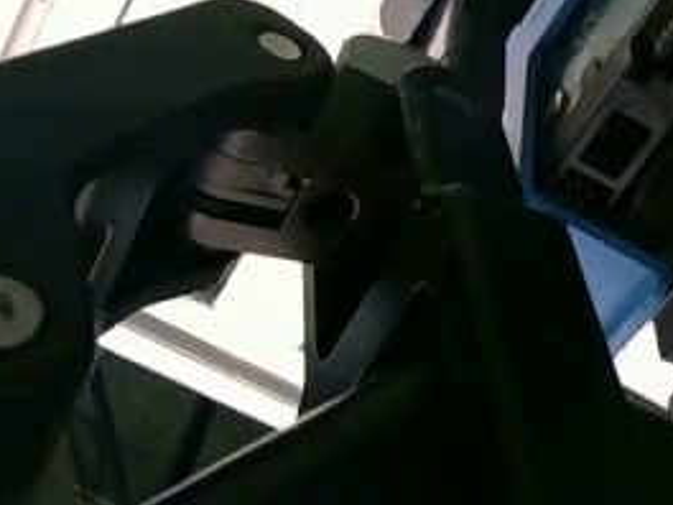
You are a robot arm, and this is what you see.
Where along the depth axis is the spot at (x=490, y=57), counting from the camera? 5.3 in
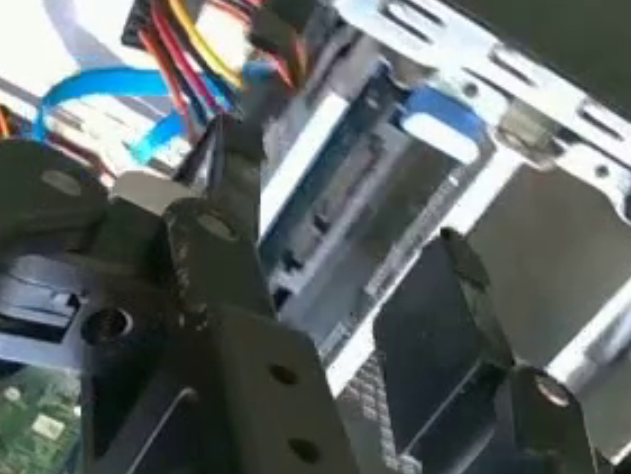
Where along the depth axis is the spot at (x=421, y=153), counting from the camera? 8.0 in
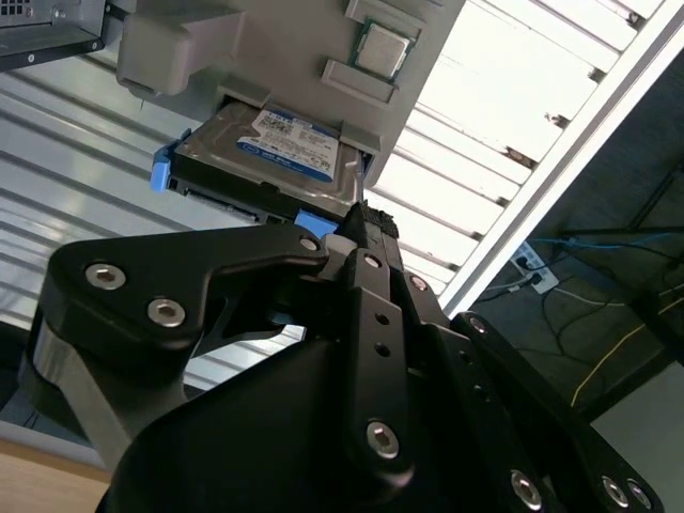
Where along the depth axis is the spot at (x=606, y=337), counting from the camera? 60.6 in
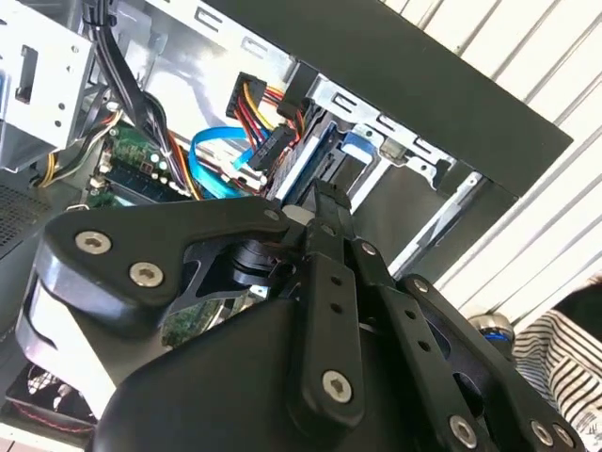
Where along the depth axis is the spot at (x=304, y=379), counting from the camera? 2.5 in
